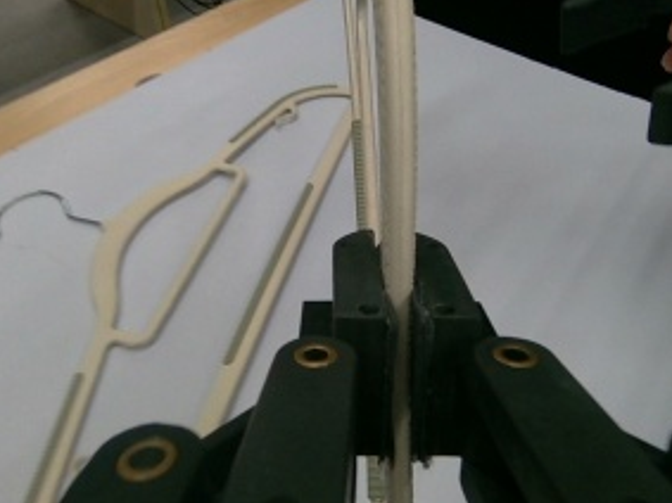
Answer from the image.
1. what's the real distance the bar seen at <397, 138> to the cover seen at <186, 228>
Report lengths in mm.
about 293mm
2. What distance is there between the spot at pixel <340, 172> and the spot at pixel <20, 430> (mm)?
about 259mm
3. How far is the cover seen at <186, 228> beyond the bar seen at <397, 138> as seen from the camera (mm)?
about 271mm
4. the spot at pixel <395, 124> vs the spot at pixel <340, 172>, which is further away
the spot at pixel <340, 172>
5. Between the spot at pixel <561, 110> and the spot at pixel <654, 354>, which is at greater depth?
the spot at pixel <561, 110>
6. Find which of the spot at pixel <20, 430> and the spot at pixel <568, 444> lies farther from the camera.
the spot at pixel <20, 430>
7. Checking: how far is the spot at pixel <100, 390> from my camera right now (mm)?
about 275mm
